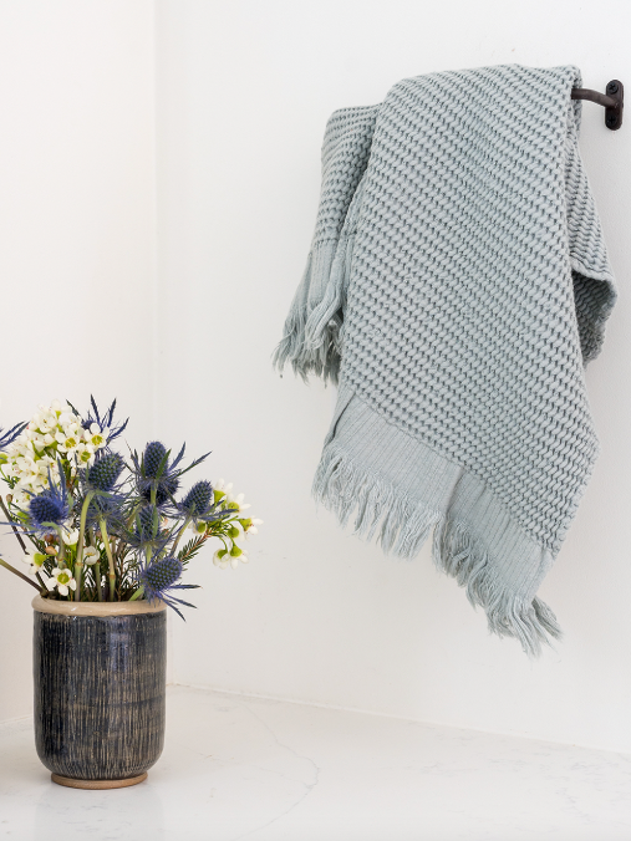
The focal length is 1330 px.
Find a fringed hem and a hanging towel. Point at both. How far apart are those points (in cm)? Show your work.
Fringed hem: pixel (447, 546), depth ≈ 119.6 cm
Hanging towel: pixel (458, 329), depth ≈ 116.4 cm
Difference in the image plane ≈ 19.4 cm
Depth difference = 119.6 - 116.4 = 3.2 cm
Total distance = sqrt(difference in the image plane^2 + depth difference^2) = sqrt(19.4^2 + 3.2^2) = 19.7 cm
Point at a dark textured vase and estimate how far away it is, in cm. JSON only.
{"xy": [100, 691], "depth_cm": 108.3}
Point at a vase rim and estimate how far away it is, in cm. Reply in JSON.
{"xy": [96, 607], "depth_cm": 108.7}
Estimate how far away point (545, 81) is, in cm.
115.4
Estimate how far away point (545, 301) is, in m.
1.115
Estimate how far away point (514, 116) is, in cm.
114.8
